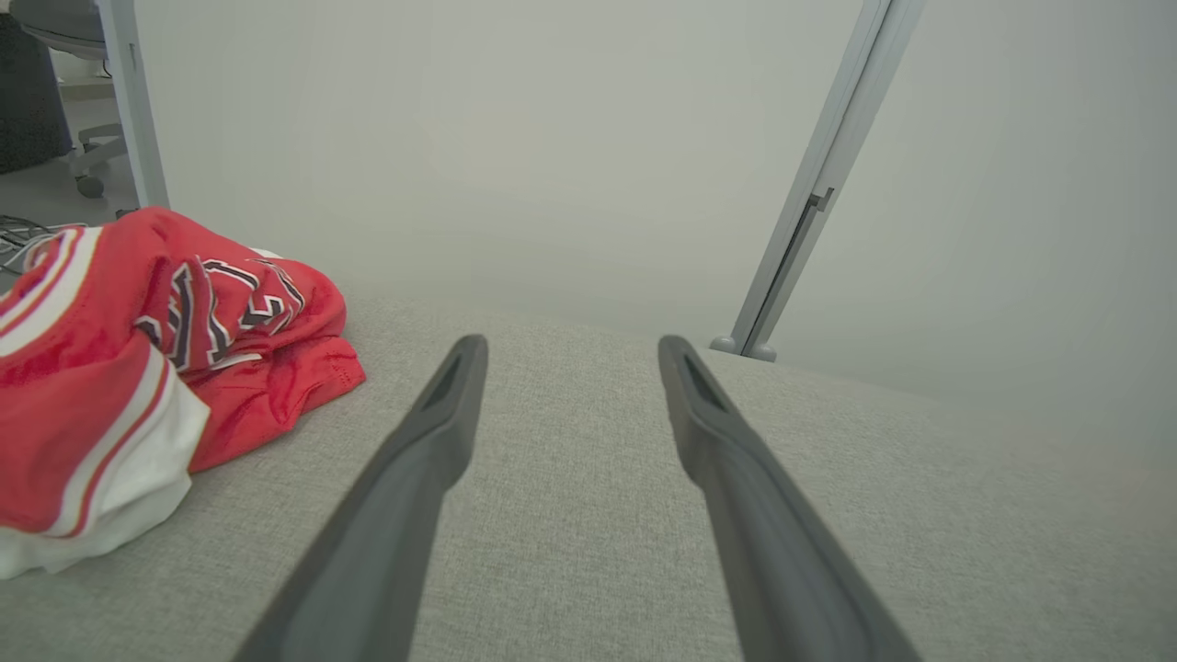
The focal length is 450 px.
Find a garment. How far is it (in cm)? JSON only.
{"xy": [137, 367], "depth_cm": 18.0}
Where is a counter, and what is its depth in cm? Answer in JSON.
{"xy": [919, 459], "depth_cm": 33.7}
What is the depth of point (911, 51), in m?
0.532
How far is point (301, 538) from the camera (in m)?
0.204
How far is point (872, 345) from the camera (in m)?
0.723
